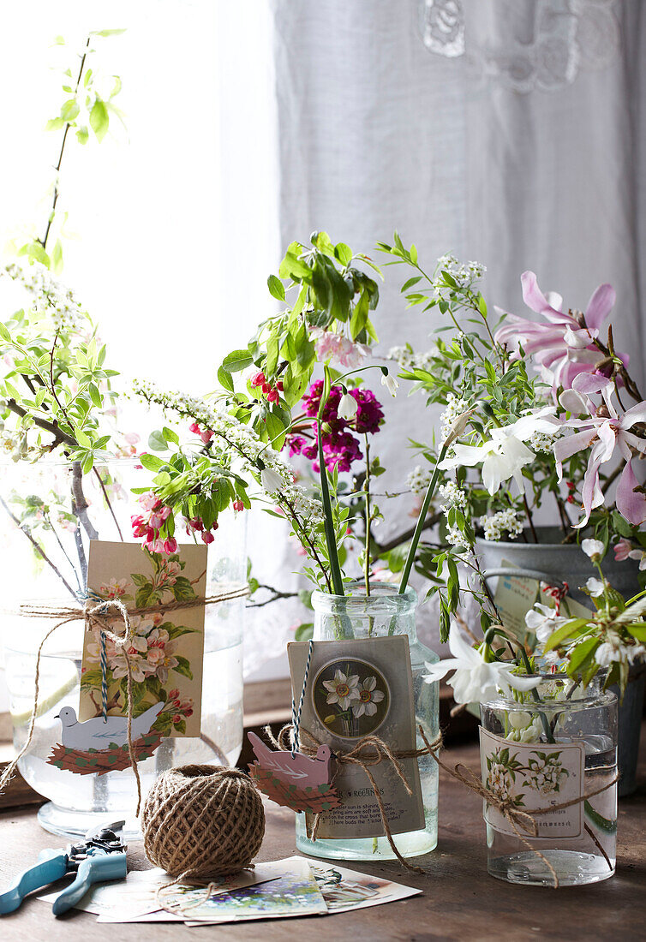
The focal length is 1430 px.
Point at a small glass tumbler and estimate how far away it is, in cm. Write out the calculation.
Position in the image: (552, 784)
Endpoints: (550, 675), (552, 885)
Span in pixels = √((552 - 550)² + (885 - 675)²) = 210 px
True span ≈ 12.5 cm
Depth = focal length × true span / span in pixels = 1430 × 12.5 / 210 = 85.1 cm
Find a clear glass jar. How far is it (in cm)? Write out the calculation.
Position in the image: (427, 708)
Endpoints: (377, 582), (386, 859)
Span in pixels = √((386 - 377)² + (859 - 582)²) = 277 px
True span ≈ 17.3 cm
Depth = focal length × true span / span in pixels = 1430 × 17.3 / 277 = 89.3 cm
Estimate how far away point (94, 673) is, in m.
0.908
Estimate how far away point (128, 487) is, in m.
0.926
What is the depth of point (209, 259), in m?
1.154
